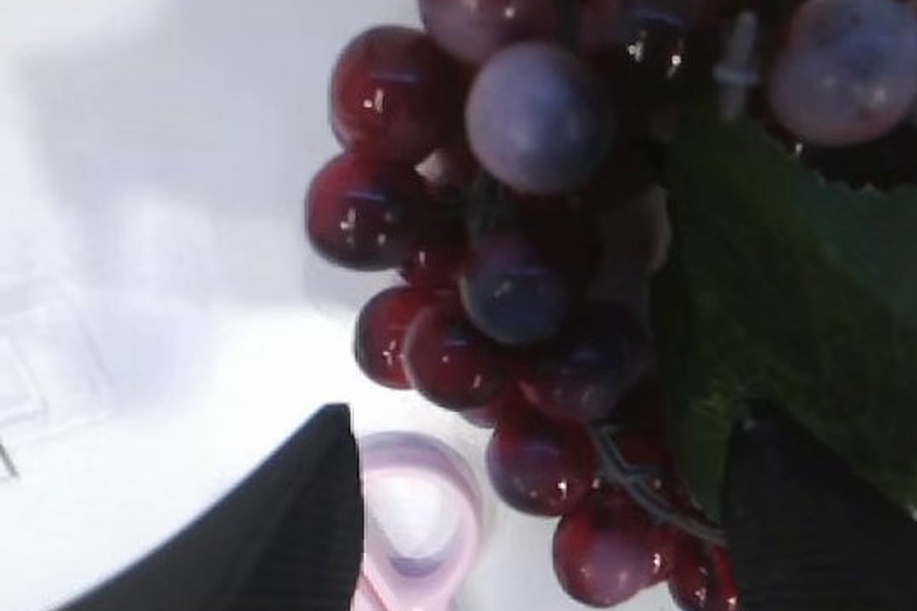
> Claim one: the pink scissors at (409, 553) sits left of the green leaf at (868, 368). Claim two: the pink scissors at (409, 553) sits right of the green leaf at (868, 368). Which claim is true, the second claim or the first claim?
The first claim
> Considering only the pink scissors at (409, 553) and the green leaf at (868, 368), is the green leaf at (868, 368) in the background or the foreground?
The foreground
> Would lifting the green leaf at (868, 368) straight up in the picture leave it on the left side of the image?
No
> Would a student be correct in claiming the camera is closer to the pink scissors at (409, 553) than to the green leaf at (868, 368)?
No
